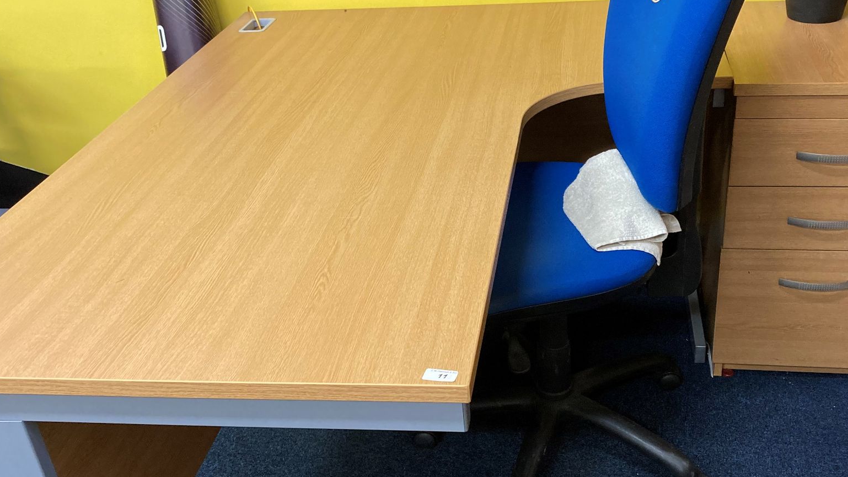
Query: How far does the camera sit from the white cloth on chair? [m]
Result: about 2.42m
Query: How far is the chair backrest seen at (674, 22) from me, looking through this camera? [m]
Result: about 2.14m
Query: Compute the depth of the wooden pedestal unit in camera coordinates. [m]
Result: about 2.70m
Query: Farther one, the point at (129, 74) or the point at (267, 356)?
Result: the point at (129, 74)
Query: Tell me the distance from the viewpoint to the point at (624, 396). [m]
Result: about 2.96m
Query: Give the depth of the point at (840, 219) relative to the camera. [m]
Result: about 2.72m
Query: How much distance lies between the wooden pedestal unit seen at (822, 191) and the chair backrest seen at (674, 22), point to point? [m]
Result: about 0.72m
